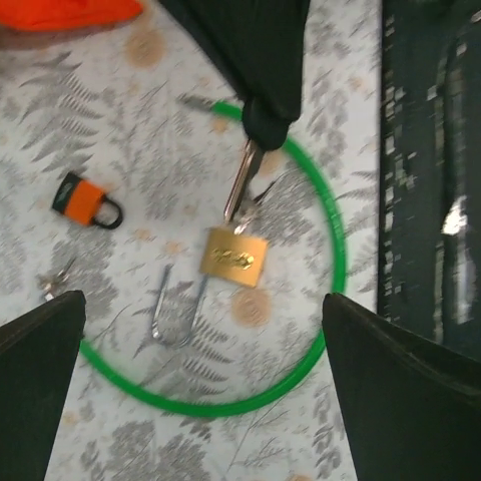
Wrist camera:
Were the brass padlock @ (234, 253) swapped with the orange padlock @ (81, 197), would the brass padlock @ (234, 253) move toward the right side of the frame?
No.
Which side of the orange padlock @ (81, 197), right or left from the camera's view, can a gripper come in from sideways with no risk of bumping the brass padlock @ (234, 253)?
Left.
